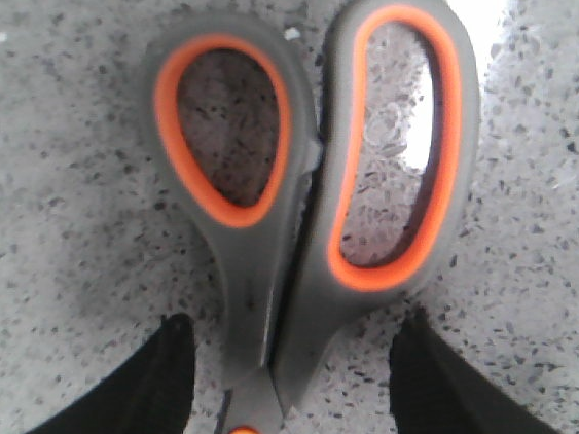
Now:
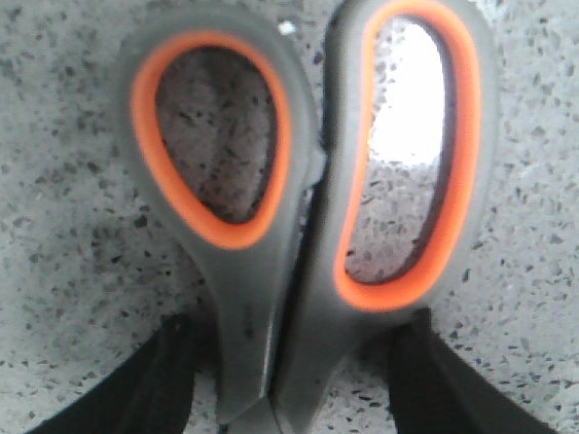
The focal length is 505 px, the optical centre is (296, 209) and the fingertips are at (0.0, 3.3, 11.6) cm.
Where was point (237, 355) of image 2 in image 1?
[240, 326]
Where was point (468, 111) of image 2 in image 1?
[451, 109]
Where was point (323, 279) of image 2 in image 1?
[317, 260]
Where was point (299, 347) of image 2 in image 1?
[295, 321]
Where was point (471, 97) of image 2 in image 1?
[454, 95]
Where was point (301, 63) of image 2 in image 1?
[302, 63]
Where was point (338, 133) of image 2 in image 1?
[333, 126]
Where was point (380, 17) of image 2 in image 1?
[371, 23]
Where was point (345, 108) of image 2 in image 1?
[339, 104]
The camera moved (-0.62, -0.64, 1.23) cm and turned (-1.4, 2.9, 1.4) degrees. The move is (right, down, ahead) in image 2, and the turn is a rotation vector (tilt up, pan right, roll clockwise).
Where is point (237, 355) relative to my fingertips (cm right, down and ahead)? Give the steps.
Match in image 1: (240, 326)
Lens distortion: small
Corrected for the turn = (240, 326) rotated by (1.4, -2.9, -1.4) degrees = (217, 315)
Shift in y = 315 − 355 = -40 px
Pixels from centre = 315 − 209 = 106 px
Depth = (focal length × move down − pixels from centre × move ahead) ÷ shift = (505 × (-0.64) − 106 × 1.23) ÷ (-40) = (-323.2 − 130.38) ÷ (-40) = -453.58 ÷ (-40) = 11.3 cm
Right of the camera = (x − centre x) × depth ÷ focal length = (237 − 296) × 11.3 ÷ 505 = -1.3 cm
Down from the camera = (y − centre y) × depth ÷ focal length = (355 − 209) × 11.3 ÷ 505 = 3.3 cm
From the fingertips = (right, down, depth) − fingertips = (-1.3, 3.3, 11.3) − (0.0, 3.3, 11.6) = (-1.3, 0.0, -0.3) cm
Would the fingertips close on that exact spot? yes
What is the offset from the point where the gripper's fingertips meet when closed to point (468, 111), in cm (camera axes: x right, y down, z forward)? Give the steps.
Match in image 1: (451, 109)
Lens distortion: small
Corrected for the turn = (451, 109) rotated by (1.4, -2.9, -1.4) degrees = (422, 94)
Shift in x = 422 − 468 = -46 px
Pixels from centre = 422 − 296 = 126 px
Depth = (focal length × move right − pixels from centre × move ahead) ÷ shift = (505 × (-0.62) − 126 × 1.23) ÷ (-46) = (-313.1 − 154.98) ÷ (-46) = -468.08 ÷ (-46) = 10.2 cm
Right of the camera = (x − centre x) × depth ÷ focal length = (468 − 296) × 10.2 ÷ 505 = 3.5 cm
Down from the camera = (y − centre y) × depth ÷ focal length = (111 − 209) × 10.2 ÷ 505 = -2.0 cm
From the fingertips = (right, down, depth) − fingertips = (3.5, -2.0, 10.2) − (0.0, 3.3, 11.6) = (3.5, -5.3, -1.4) cm
Would the fingertips close on that exact spot? no
